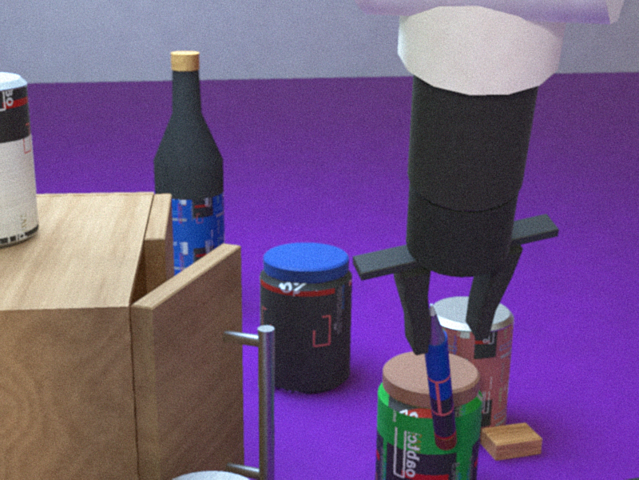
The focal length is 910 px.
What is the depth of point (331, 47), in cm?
305.9
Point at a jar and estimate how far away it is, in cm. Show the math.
Position in the image: (307, 315)
Opposite edges: (305, 242), (305, 394)
Span in the image = 394 - 242 = 152 px
Physical span: about 14.7 cm
Distance from the camera = focal length * physical span / span in the image = 910 * 14.7 / 152 = 88.0 cm
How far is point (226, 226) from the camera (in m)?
1.405
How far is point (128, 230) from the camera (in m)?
0.658
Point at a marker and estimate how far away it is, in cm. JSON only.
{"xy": [440, 385], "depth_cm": 56.0}
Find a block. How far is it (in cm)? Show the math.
Position in the image: (510, 442)
Opposite edges: (509, 424), (513, 458)
Span in the image = sqrt((513 - 509)^2 + (458 - 424)^2) = 34 px
Physical span: about 3.0 cm
Distance from the camera = focal length * physical span / span in the image = 910 * 3.0 / 34 = 80.3 cm
